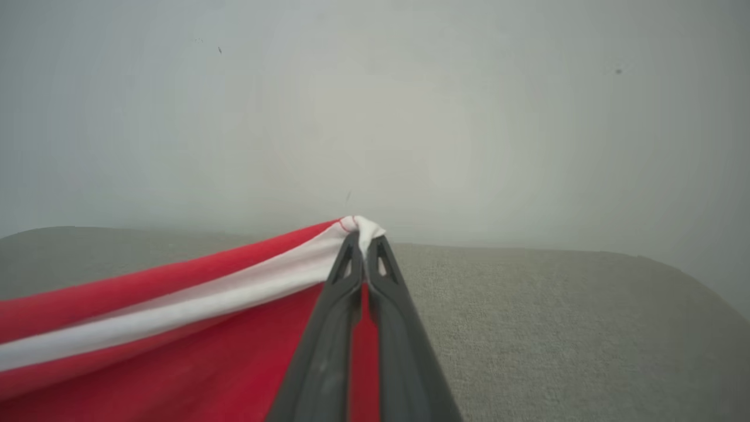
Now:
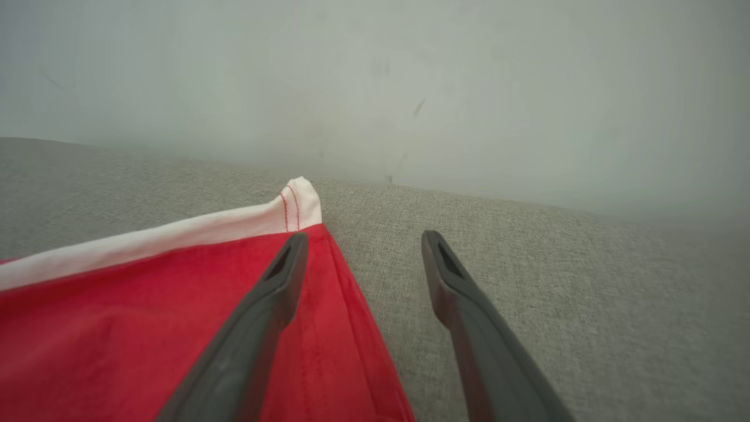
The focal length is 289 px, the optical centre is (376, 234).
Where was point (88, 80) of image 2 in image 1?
[137, 191]
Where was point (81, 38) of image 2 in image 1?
[139, 167]
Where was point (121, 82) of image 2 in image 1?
[164, 192]
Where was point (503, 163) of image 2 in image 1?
[402, 227]
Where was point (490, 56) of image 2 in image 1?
[382, 177]
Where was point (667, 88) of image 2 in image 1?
[465, 185]
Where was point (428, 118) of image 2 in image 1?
[358, 206]
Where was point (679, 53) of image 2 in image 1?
[465, 171]
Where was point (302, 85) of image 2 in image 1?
[286, 192]
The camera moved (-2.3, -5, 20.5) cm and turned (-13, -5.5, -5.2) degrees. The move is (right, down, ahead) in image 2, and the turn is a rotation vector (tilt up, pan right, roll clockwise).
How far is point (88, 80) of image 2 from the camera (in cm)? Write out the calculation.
Match in image 1: (137, 191)
Lens distortion: too large to triangulate
Depth ≈ 36.1 cm
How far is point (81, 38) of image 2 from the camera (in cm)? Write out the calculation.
Match in image 1: (139, 167)
Lens distortion: too large to triangulate
Depth ≈ 32.4 cm
